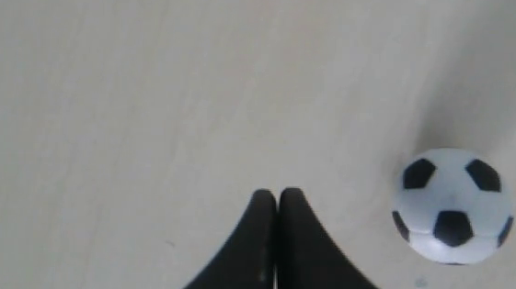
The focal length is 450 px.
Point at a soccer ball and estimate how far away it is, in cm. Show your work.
Pixel: (453, 205)
Edge pixels: (441, 263), (467, 152)
Span in the image = √((467 − 441)² + (263 − 152)²) = 114 px
True span ≈ 3.2 cm
Depth = focal length × true span / span in the image = 450 × 3.2 / 114 = 12.6 cm
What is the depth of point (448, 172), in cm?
12.5
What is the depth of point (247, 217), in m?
0.098
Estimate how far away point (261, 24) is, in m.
0.145
